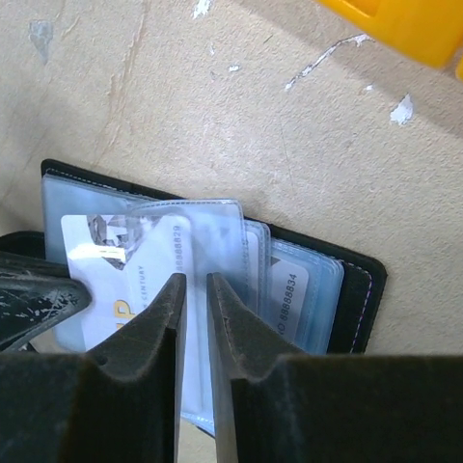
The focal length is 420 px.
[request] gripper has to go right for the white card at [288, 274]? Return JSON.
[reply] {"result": true}
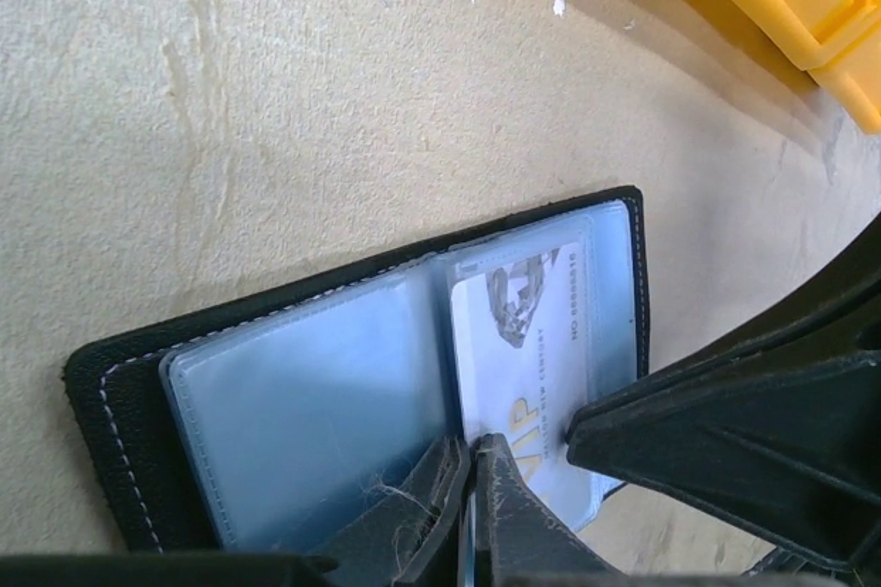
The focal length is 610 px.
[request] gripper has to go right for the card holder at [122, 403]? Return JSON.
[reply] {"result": false}
